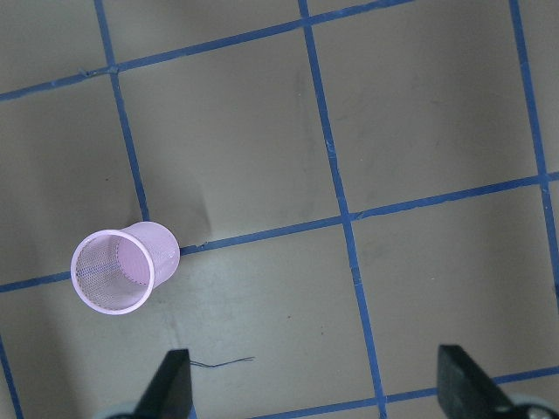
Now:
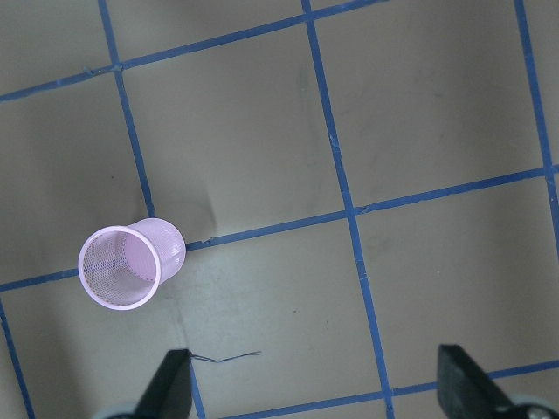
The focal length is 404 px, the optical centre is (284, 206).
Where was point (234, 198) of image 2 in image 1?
[229, 202]
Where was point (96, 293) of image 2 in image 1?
[88, 297]
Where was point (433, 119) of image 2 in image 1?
[429, 126]
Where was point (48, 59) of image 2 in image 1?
[43, 60]
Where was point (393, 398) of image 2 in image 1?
[387, 405]
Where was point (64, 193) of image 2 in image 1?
[57, 195]
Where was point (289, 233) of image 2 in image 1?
[284, 238]
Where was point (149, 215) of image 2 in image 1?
[144, 218]
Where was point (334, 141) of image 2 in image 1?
[330, 147]
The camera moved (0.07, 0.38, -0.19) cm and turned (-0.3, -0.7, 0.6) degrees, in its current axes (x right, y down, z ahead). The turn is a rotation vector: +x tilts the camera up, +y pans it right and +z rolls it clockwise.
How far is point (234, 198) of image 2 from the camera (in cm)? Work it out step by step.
Same point in image 1: (229, 202)
Lens distortion: small
With the camera's turn undone = (229, 202) rotated by (0.3, 0.7, -0.6) degrees = (234, 200)
Disparity in y = 200 - 198 = 2 px, too small to triangulate
Depth ≈ 50.8 cm
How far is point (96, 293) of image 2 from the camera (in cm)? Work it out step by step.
Same point in image 1: (88, 297)
Lens distortion: small
With the camera's turn undone = (88, 297) rotated by (0.3, 0.7, -0.6) degrees = (95, 296)
Disparity in y = 296 - 293 = 3 px, too small to triangulate
Depth ≈ 43.5 cm
